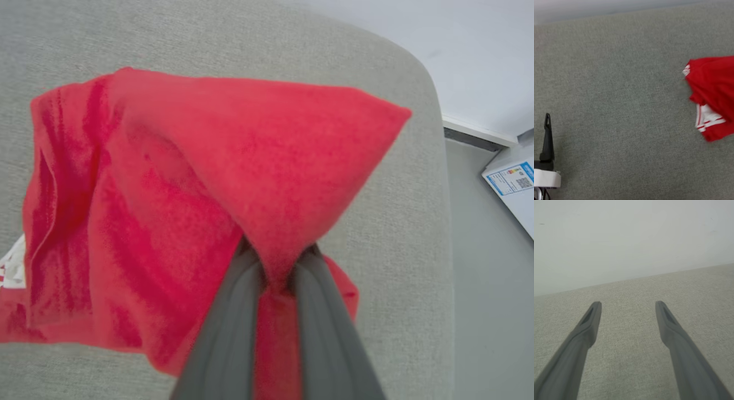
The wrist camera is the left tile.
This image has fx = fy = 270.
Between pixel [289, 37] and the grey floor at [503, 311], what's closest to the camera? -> pixel [289, 37]
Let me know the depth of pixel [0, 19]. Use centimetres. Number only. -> 21.0
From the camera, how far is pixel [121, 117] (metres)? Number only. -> 0.174
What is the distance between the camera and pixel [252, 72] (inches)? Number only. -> 9.7
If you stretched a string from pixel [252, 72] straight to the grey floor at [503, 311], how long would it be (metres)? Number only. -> 0.841
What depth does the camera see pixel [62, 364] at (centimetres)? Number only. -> 16.5
